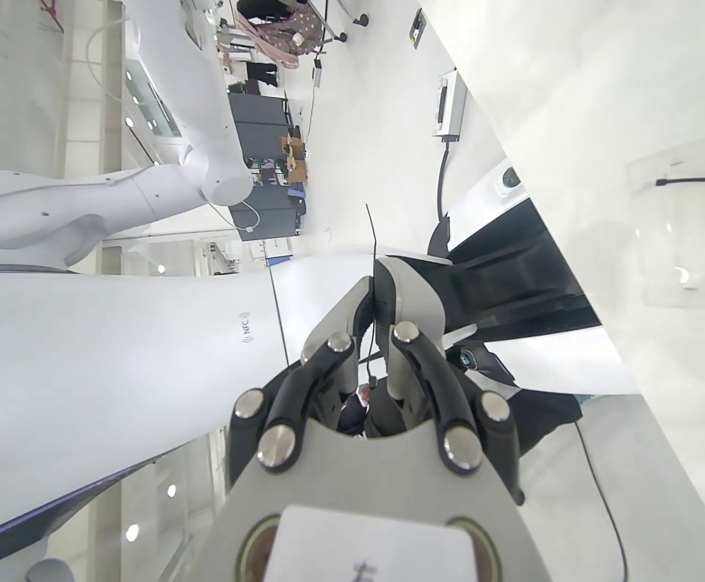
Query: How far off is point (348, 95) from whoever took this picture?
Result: About 2.18 m.
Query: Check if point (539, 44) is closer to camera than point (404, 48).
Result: Yes.
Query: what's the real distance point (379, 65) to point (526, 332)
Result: My estimate is 1.91 m.
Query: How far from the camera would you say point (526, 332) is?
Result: Around 0.61 m.
